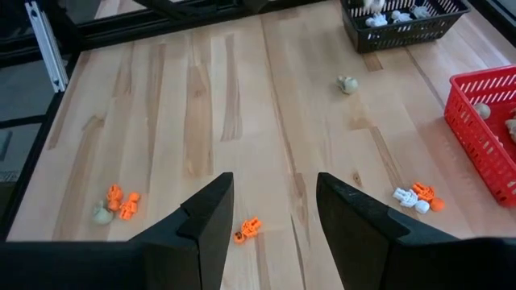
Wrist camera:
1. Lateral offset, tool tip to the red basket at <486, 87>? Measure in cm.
25.9 centimeters to the right
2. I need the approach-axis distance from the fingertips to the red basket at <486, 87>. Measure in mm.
212 millimeters
